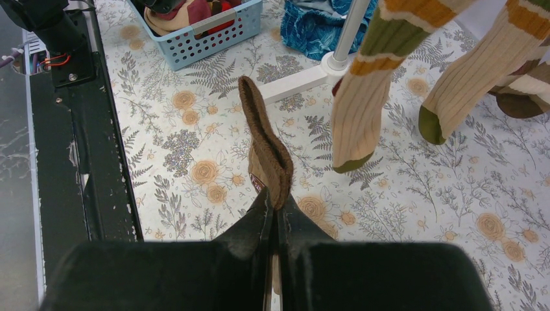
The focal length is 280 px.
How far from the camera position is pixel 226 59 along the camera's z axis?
53.7 cm

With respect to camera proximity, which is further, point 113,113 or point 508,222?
point 113,113

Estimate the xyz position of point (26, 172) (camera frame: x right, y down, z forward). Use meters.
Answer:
(-0.388, 0.021, 0.428)

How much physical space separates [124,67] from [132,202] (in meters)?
0.274

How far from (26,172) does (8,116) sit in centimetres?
12.5

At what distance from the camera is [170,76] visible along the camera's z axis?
1.698 feet

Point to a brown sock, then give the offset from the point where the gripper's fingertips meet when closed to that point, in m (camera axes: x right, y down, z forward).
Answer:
[266,149], offset (-0.004, -0.022, -0.038)

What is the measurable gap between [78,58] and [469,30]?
78.5 centimetres

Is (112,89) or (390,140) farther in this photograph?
(112,89)

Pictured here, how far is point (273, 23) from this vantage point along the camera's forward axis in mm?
583

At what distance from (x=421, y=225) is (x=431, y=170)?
9.6cm

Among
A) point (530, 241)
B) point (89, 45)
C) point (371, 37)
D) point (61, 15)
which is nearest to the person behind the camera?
point (371, 37)

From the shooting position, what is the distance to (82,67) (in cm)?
51.2

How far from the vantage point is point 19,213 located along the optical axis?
40.2 cm

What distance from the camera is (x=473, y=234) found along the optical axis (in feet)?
1.322

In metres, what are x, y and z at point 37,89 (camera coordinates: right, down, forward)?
(-0.428, -0.123, 0.495)

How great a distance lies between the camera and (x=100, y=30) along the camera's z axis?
57.0 centimetres

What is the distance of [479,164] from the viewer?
0.451 metres
